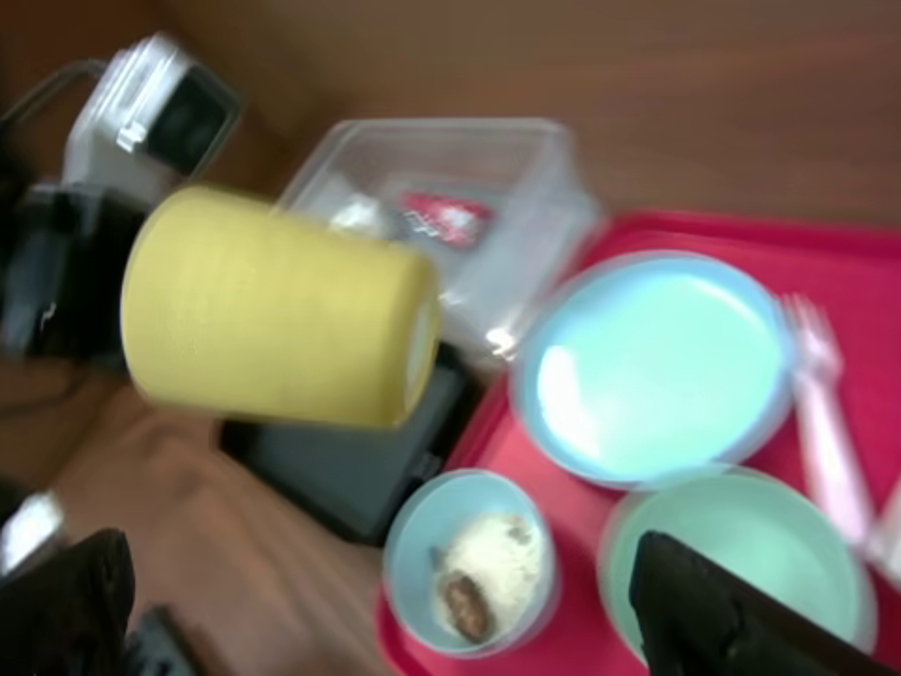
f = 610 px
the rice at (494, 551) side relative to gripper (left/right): Right.
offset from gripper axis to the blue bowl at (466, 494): Right: 2.4 in, down: 8.8 in.
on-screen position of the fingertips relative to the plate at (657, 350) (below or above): Below.
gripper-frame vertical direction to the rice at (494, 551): Down.
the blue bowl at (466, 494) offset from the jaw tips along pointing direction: 11.5 in.
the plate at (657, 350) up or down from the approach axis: Down.
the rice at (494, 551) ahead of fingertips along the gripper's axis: 10.3 in.
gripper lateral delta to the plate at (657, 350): Right: 7.9 in.
